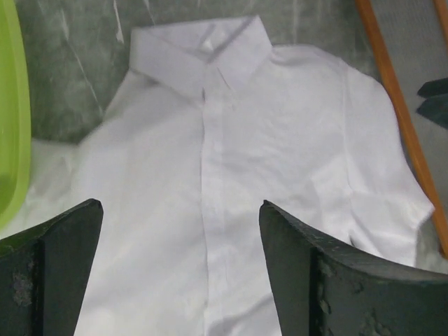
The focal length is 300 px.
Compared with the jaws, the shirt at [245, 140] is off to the right.
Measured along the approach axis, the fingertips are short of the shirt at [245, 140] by 0.204 m.
